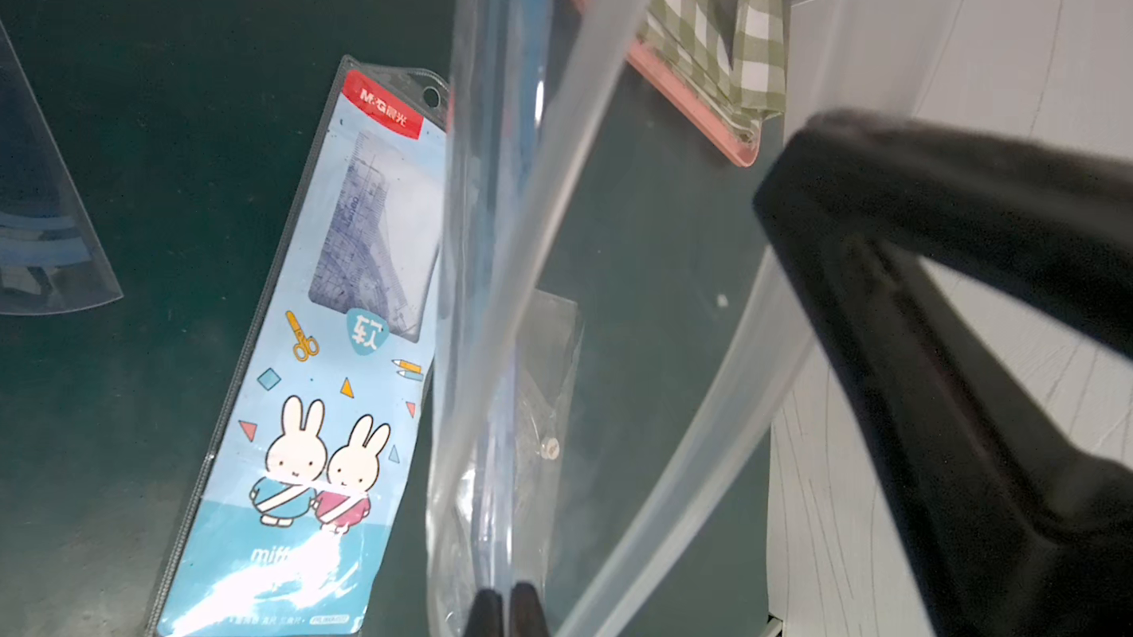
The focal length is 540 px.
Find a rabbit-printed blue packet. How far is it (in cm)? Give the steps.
Location: (303, 473)
Edge pixels: (245, 346), (420, 406)
Size in pixels = √((420 − 245)² + (406 − 346)²) = 185 px
Physical size ≈ 7.8 cm
Depth = focal length × physical size ÷ size in pixels = 540 × 7.8 ÷ 185 = 22.8 cm
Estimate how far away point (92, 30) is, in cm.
16.6
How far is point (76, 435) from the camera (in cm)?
16.7
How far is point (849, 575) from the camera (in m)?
0.608
